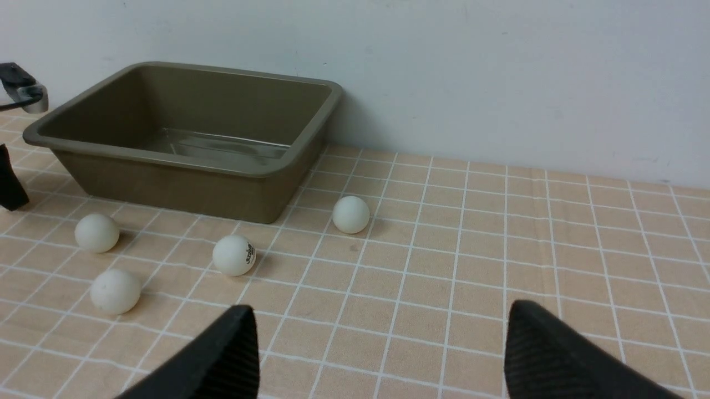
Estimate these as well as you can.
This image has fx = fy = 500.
estimated width of the table tennis ball at column 351, row 211:
39 millimeters
